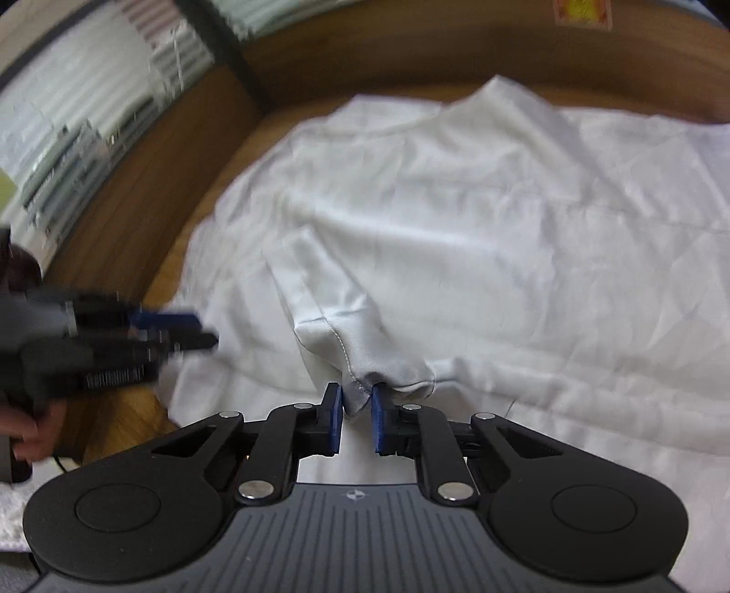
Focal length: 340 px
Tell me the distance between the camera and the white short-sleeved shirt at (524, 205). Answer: Roughly 22.4cm
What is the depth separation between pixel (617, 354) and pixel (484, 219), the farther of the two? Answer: Roughly 7.5cm
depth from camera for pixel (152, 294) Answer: Roughly 36.8cm
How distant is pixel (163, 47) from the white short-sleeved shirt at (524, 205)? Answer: Roughly 48.6cm
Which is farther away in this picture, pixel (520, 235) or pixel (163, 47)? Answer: Pixel (163, 47)
